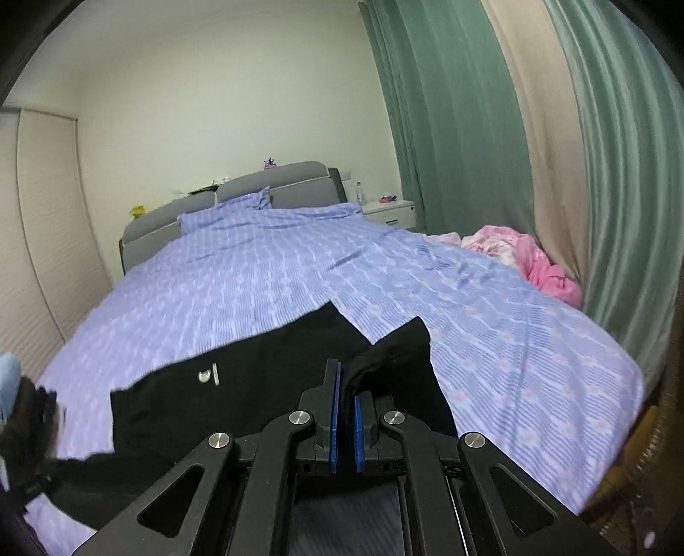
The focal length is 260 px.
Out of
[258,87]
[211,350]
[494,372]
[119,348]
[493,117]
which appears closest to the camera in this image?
[494,372]

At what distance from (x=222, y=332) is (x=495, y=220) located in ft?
4.586

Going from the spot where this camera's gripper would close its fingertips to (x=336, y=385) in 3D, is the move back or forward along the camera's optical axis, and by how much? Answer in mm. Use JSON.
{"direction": "back", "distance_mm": 32}

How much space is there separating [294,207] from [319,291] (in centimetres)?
128.4

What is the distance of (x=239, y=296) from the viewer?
2.312ft

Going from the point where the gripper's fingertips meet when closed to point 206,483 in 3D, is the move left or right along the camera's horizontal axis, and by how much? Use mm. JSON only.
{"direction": "left", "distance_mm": 36}

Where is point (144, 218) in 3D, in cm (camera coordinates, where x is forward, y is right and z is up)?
(159.0, -157.8, 60.2)

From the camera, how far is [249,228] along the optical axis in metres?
1.414

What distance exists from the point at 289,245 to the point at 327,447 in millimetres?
1050

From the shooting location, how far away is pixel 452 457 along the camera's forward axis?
6.3cm

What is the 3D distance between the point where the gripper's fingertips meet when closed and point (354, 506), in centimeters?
20.6

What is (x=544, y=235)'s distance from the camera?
978 mm

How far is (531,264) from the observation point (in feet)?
3.113

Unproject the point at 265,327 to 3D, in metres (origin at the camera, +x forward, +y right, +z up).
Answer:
(0.549, -0.170, -0.071)

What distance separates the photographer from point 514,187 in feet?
3.411

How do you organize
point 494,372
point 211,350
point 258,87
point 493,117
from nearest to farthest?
point 494,372 < point 211,350 < point 493,117 < point 258,87

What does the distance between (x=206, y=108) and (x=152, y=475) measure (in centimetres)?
238.6

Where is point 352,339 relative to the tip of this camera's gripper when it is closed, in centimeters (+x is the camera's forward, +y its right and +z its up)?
(33.3, 1.4, -4.3)

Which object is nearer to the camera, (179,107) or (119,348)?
(119,348)

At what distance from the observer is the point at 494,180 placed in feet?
3.750

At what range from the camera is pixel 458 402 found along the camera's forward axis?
0.315 m

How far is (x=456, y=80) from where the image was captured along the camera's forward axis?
3.366 feet

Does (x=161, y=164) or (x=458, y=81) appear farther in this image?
(x=161, y=164)

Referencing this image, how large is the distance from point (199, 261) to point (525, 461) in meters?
1.396

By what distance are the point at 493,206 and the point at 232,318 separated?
1363 millimetres

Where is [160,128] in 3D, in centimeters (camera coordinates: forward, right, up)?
(148.0, -154.0, 139.4)
